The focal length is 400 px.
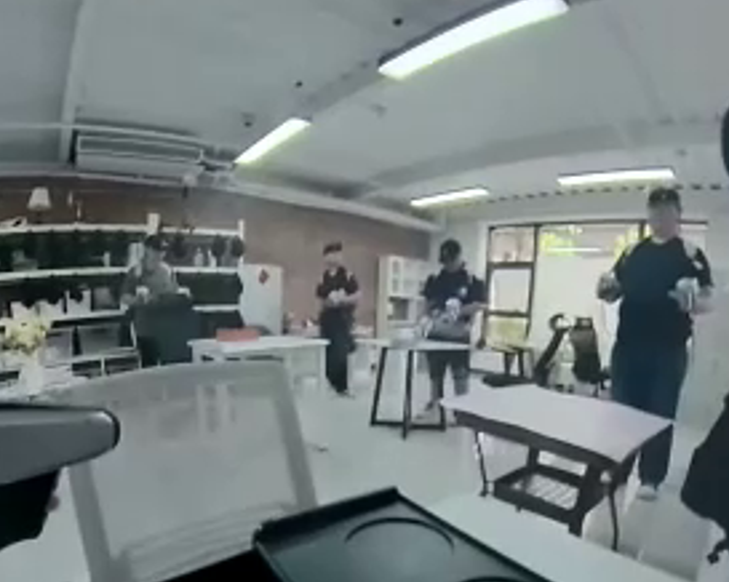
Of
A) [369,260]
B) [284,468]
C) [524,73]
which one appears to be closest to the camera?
[284,468]

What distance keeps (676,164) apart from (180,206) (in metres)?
5.483

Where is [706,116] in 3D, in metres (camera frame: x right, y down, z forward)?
(2.910, -1.819, 2.967)

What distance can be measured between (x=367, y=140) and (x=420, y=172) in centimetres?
96.6

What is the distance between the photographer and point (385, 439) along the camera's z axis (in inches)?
126.23

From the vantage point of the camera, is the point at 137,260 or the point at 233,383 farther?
the point at 137,260

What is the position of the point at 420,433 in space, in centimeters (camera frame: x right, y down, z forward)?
(48.8, 124.3, 335.7)

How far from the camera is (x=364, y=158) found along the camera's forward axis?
5315 mm

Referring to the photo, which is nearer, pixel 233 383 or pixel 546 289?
pixel 233 383

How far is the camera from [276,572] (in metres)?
0.224

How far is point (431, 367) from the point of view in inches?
142.44

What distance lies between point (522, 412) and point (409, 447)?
6.047 feet

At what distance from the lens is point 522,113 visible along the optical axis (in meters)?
3.819

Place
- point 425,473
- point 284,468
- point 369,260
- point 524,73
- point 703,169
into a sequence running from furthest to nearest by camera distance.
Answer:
point 369,260 → point 703,169 → point 524,73 → point 425,473 → point 284,468

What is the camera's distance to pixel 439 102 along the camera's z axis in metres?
3.850

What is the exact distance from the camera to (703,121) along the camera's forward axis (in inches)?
120.70

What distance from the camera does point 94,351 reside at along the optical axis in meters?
3.810

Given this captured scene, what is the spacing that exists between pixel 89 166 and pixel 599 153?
5222mm

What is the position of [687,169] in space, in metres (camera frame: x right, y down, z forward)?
(3.491, -1.628, 3.856)

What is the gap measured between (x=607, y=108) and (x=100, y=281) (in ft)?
16.783

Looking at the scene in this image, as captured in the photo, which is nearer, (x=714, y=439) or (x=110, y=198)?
(x=714, y=439)

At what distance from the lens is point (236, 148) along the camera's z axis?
188.86 inches

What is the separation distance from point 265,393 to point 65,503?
6.817 feet
